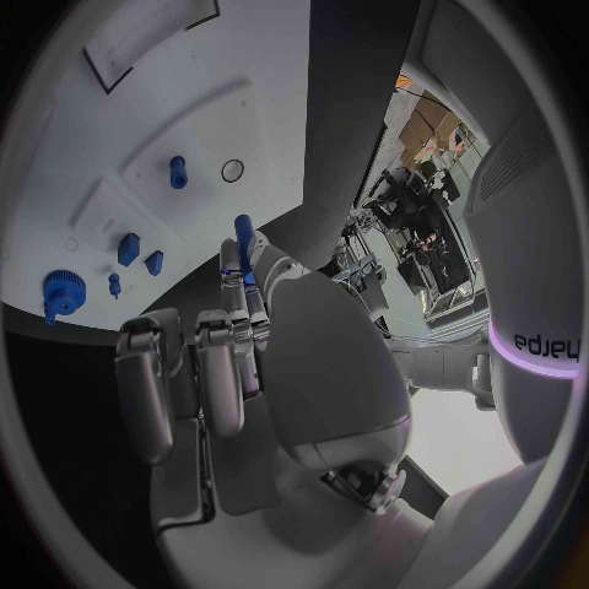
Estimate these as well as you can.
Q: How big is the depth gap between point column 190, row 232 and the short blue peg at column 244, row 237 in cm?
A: 2.6 cm
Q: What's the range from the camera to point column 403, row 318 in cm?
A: 268.3 cm
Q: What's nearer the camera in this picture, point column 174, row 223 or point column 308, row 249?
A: point column 174, row 223
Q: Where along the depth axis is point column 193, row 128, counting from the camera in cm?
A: 8.4 cm
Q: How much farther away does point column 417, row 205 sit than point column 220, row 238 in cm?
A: 163.7 cm
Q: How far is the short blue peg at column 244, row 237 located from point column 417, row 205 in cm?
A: 272.8 cm
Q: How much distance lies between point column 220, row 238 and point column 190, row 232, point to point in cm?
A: 4.6 cm
